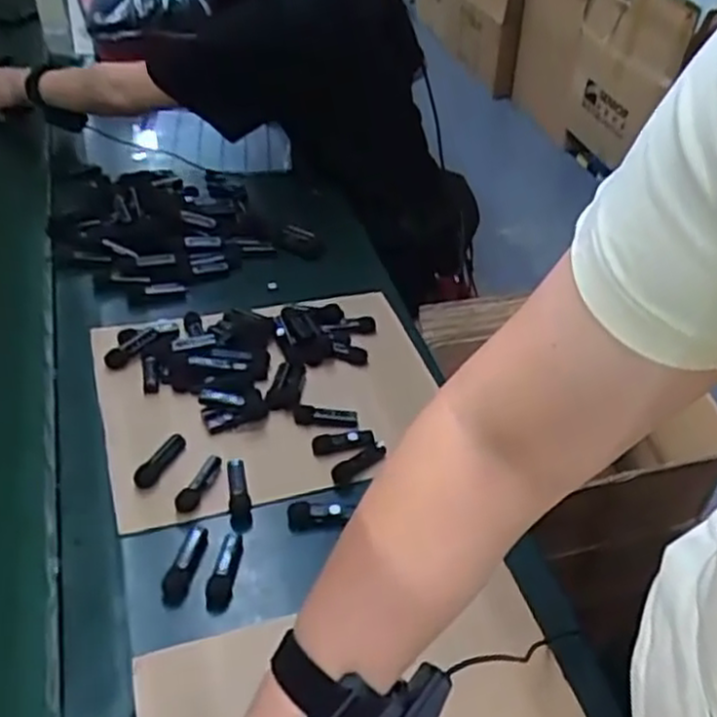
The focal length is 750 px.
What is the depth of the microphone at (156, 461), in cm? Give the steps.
Edges: (136, 486), (184, 438)
Real size across the line of sight ≈ 6.5 cm
Size in the image = √((184 - 136)² + (486 - 438)²) = 68 px
Distance from the camera = focal length · real size / size in the image = 750 · 6.5 / 68 = 71.7 cm
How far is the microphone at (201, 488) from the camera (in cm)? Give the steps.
Edges: (221, 459), (177, 512)
Real size across the line of sight ≈ 6.4 cm
Size in the image = √((221 - 177)² + (512 - 459)²) = 69 px
Distance from the camera = focal length · real size / size in the image = 750 · 6.4 / 69 = 69.6 cm
